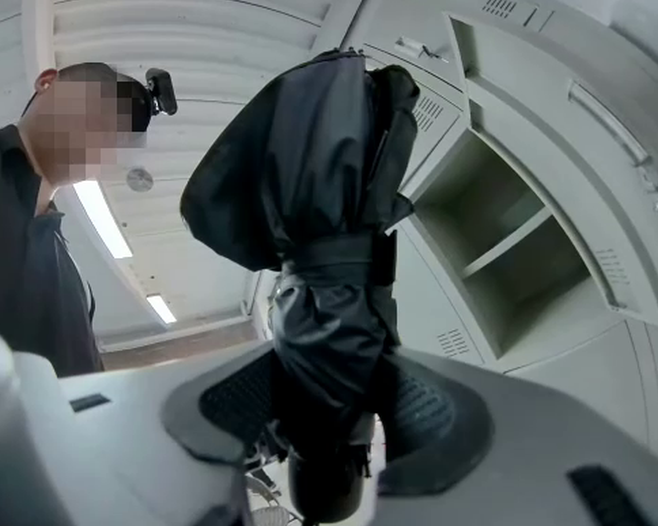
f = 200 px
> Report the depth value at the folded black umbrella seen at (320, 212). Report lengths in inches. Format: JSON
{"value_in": 3.8}
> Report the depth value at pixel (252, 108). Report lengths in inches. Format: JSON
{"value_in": 3.6}
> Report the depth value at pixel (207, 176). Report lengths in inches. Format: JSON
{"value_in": 3.7}
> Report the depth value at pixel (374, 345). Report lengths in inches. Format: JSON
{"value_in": 3.8}
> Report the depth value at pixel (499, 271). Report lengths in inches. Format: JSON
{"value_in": 25.1}
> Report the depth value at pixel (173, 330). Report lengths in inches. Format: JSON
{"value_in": 146.1}
